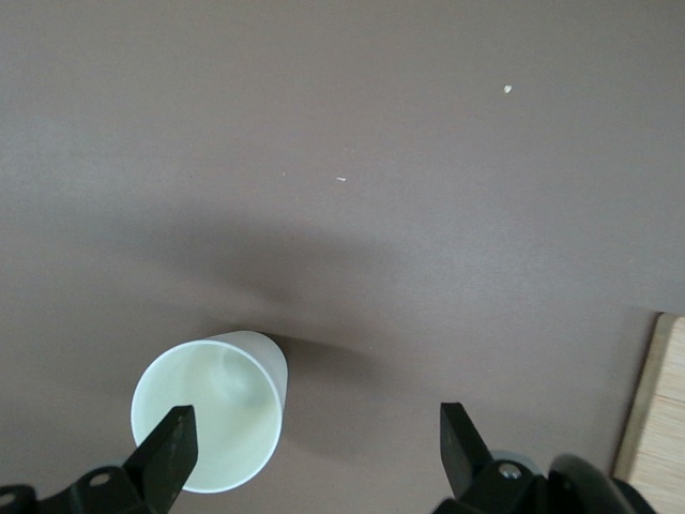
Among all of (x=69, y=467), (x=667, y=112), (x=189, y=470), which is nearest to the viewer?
(x=189, y=470)

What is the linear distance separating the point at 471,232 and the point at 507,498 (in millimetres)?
202

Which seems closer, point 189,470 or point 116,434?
point 189,470

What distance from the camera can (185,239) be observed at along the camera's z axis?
285 millimetres

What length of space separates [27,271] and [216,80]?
0.19m

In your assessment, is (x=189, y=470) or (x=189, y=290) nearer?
(x=189, y=470)

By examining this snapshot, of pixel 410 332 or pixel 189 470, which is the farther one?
pixel 410 332

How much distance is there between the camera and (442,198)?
277 mm

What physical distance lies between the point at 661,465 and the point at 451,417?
8.73 inches

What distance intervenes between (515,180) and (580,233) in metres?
0.06

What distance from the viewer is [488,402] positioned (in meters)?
0.28

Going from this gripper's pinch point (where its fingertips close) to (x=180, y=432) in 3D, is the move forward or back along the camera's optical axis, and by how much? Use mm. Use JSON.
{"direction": "back", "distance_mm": 29}

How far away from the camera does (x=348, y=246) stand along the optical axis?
0.28 m

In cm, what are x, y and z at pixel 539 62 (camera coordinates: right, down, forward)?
(13.0, -13.0, 27.3)

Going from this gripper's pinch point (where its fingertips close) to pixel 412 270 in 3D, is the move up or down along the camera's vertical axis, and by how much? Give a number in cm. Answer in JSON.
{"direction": "up", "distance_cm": 5.2}

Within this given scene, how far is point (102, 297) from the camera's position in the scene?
28.8 cm

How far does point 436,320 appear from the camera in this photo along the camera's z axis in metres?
0.28

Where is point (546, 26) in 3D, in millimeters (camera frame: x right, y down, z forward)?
(134, -154, 272)

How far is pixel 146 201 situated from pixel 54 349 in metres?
0.12

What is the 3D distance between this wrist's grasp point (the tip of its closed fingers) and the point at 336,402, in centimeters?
12.4

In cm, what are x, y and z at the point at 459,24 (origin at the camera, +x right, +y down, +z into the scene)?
(7.7, -15.7, 27.5)

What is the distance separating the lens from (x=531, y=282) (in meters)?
0.28

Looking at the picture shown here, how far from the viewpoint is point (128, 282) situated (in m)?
0.29

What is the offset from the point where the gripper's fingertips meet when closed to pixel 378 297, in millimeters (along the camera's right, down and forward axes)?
(33, -34, 116)

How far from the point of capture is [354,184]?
0.28 m

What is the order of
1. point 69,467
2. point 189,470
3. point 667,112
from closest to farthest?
1. point 189,470
2. point 667,112
3. point 69,467

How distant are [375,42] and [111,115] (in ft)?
0.62
